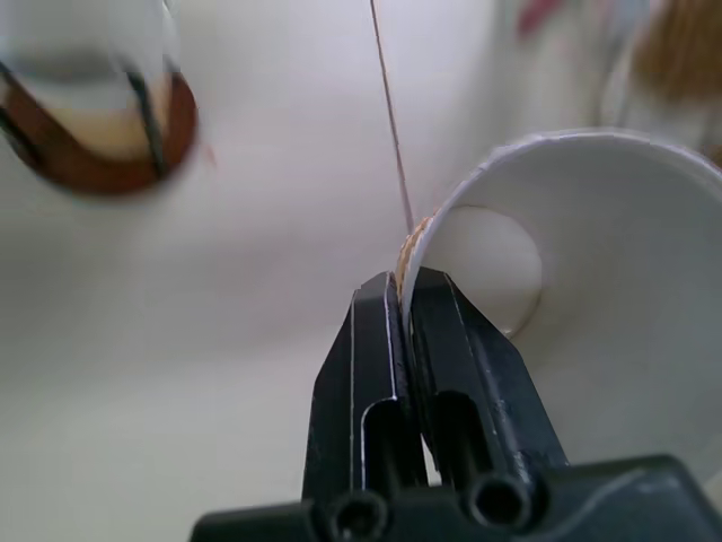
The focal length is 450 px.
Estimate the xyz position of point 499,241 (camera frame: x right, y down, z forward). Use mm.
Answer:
(43, -9, 132)

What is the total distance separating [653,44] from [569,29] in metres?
0.109

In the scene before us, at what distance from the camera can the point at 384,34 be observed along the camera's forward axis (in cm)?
33.3

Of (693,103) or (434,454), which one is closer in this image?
(434,454)

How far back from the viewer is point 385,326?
7.2 cm

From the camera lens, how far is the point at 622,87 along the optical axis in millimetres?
288

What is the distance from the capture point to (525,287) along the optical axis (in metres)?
0.136

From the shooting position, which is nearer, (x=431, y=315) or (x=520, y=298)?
(x=431, y=315)

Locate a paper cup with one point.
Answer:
(587,294)

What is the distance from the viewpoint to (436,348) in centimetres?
6.5

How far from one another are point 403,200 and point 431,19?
0.501ft

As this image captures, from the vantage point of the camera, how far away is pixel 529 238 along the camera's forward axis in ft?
0.431

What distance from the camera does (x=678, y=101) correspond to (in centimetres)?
26.4

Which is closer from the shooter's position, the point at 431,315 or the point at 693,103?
the point at 431,315

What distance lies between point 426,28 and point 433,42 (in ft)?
0.038

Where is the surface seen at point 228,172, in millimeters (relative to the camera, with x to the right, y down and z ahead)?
(-78, -60, 275)

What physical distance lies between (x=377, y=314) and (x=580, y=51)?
39.7cm

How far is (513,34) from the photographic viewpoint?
37.9cm
